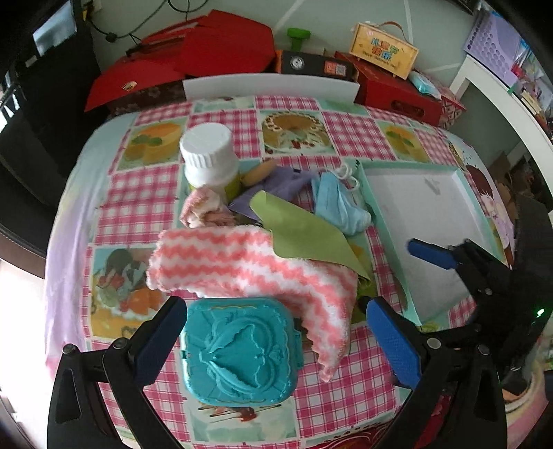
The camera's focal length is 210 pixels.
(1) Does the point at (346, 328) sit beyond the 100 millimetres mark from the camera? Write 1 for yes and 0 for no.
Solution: 1
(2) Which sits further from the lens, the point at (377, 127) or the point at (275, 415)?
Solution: The point at (377, 127).
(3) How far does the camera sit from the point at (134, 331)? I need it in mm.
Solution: 187 millimetres.
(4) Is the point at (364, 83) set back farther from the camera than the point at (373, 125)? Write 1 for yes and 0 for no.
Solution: 1
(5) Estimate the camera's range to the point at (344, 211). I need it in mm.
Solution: 243 millimetres.
